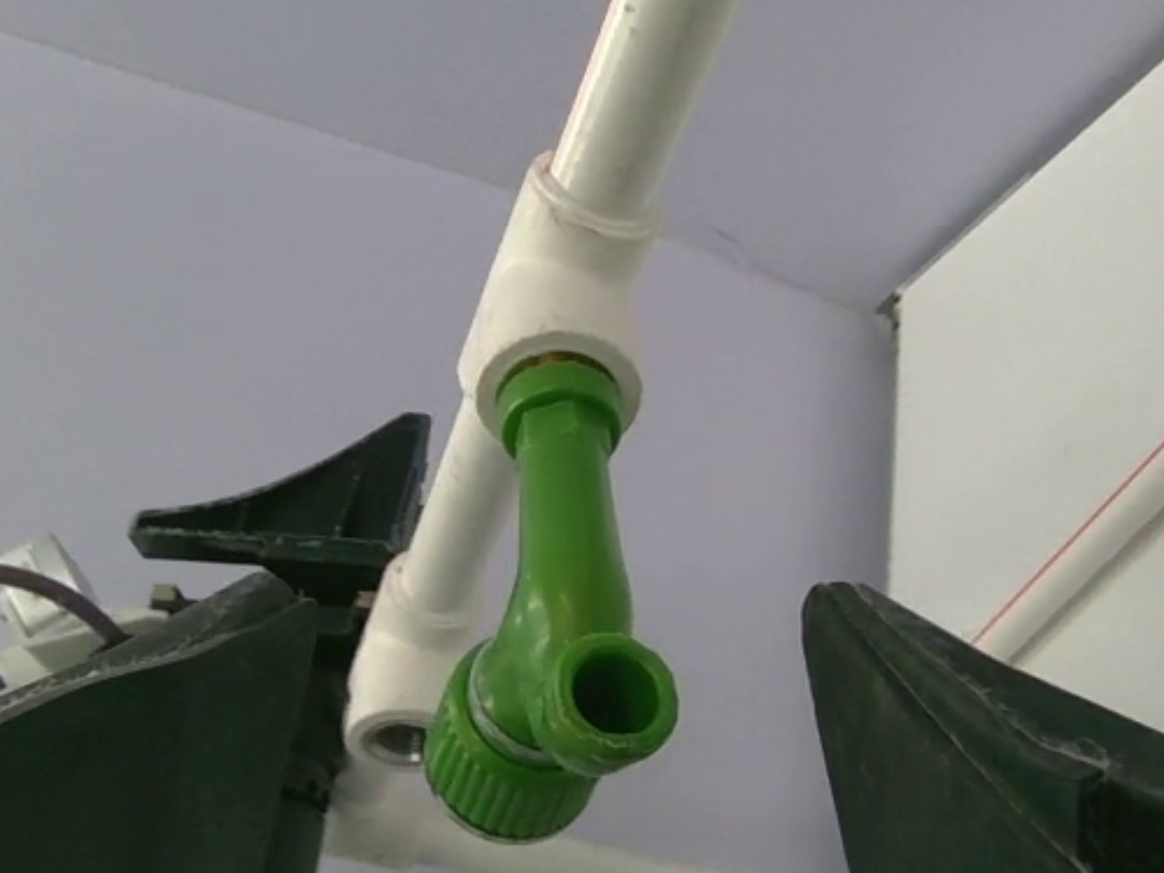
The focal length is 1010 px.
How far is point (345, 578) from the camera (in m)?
0.364
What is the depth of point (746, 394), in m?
0.872
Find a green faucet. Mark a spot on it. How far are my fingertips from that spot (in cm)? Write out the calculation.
Where the fingertips would meet: pixel (554, 605), depth ~ 14.9 cm
Green faucet: pixel (564, 594), depth ~ 17.8 cm
Ahead = object depth - fingertip depth = 17.8 - 14.9 = 2.9 cm
Right of the fingertips ~ 0.1 cm
Down from the fingertips ~ 0.2 cm
Distance = sqrt(ahead**2 + right**2 + down**2) = sqrt(2.9**2 + 0.1**2 + 0.2**2) = 2.9 cm
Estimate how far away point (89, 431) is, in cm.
69.2
